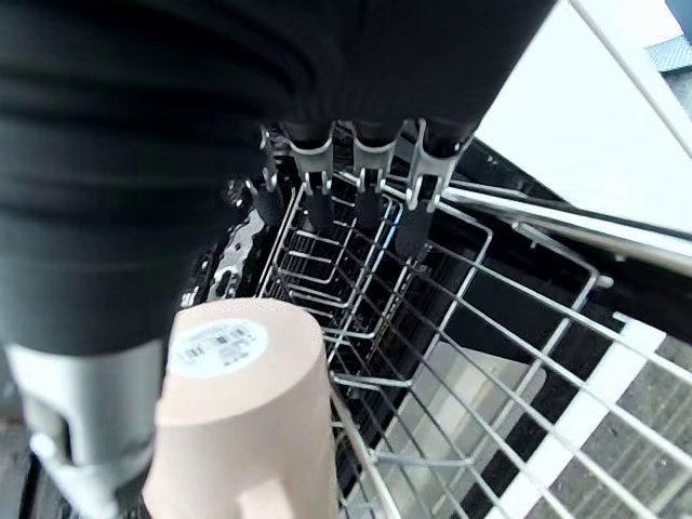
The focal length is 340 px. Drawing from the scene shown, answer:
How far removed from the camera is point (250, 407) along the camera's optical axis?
110mm

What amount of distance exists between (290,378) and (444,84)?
0.320 ft

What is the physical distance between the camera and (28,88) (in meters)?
0.040

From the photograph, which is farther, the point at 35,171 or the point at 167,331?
the point at 167,331

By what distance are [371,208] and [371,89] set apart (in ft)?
0.368

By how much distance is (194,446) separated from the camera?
0.354ft

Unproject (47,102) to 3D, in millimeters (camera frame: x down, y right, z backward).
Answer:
(-21, -34, -41)

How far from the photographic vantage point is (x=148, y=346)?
6.7 centimetres

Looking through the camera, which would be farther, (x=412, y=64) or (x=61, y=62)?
(x=412, y=64)

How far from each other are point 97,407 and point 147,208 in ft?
0.133

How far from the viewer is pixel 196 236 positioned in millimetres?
62

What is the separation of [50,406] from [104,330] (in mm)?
20

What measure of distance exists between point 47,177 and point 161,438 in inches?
3.52

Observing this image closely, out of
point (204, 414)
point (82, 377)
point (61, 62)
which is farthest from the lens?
point (204, 414)

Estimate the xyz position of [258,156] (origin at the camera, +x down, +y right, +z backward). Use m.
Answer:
(-0.023, -0.013, -0.065)

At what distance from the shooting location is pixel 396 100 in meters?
0.070

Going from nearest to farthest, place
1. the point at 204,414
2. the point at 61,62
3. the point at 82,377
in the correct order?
1. the point at 61,62
2. the point at 82,377
3. the point at 204,414

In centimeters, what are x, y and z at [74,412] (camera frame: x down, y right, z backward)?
(2.5, -4.8, -6.4)

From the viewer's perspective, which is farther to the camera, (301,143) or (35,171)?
(301,143)

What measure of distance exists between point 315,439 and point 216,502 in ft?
0.128

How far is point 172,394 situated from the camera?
4.41 inches

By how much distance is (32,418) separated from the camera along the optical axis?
6.5cm

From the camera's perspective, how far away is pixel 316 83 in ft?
0.204
